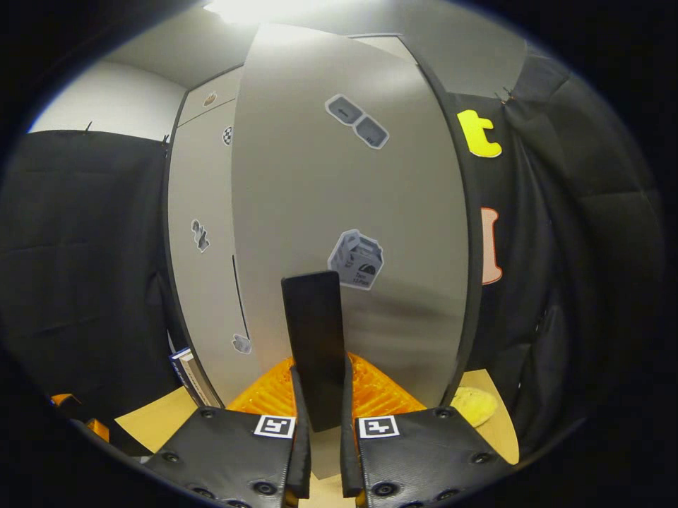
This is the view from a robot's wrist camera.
[request] Estimate the distance between the camera and the point at [347, 162]. [mm] Roughly is fine. Return JSON.
[reply] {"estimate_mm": 143}
[request] Which object, the point at [445, 192] or the point at [187, 269], has more distance to the camera? Return JSON.
[reply] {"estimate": "point at [187, 269]"}
[request] Estimate depth: the small box located at [355, 258]. [mm] Roughly is fine. Return JSON.
[reply] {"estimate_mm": 152}
[request] Distance of the point at [366, 161] from the lens? [mm] Roughly is fine. Return JSON.
[reply] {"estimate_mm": 144}
[request] Could you estimate how far the point at [472, 322] is from the camera? [mm] Roughly is fine. Return JSON.
[reply] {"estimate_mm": 153}
[request] Say the depth of the point at [195, 233]. [mm] Roughly is fine. Return JSON.
[reply] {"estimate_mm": 175}
[request] Camera distance of the point at [424, 300]? [mm] Roughly is fine. Return JSON.
[reply] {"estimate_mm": 158}
[request] So how far is the small box located at [355, 258] from the point at [195, 233]? [mm] Roughly is fine. Return JSON.
[reply] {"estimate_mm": 146}
